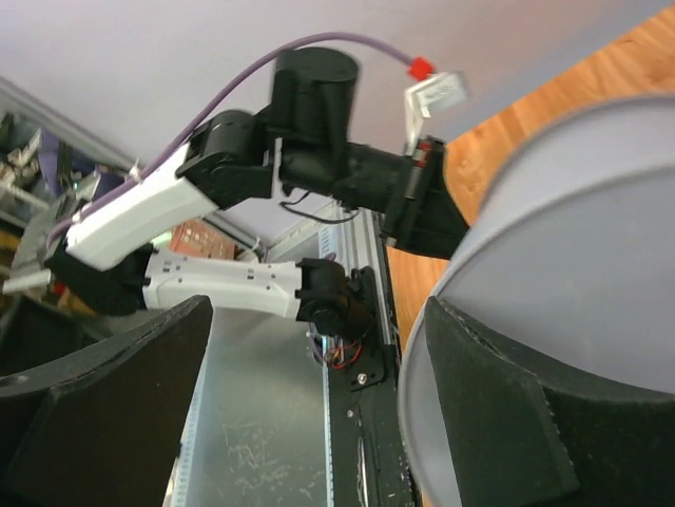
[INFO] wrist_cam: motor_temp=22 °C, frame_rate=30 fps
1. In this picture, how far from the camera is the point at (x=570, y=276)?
4.7 in
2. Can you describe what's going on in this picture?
A black and white robot arm with a purple cable reaches over a workspace, seen at a tilted angle from another gripper's camera. Two dark gripper fingers frame the view, with a large pale grey curved object on the right and a wooden surface behind it. Some blurry clutter is visible on the left.
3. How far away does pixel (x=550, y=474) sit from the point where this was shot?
2.6 in
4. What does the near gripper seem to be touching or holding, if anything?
Perhaps the pale grey curved object's rim
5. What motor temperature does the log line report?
The log line reports a motor temperature of 22 °C.
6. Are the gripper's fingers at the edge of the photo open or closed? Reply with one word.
Open
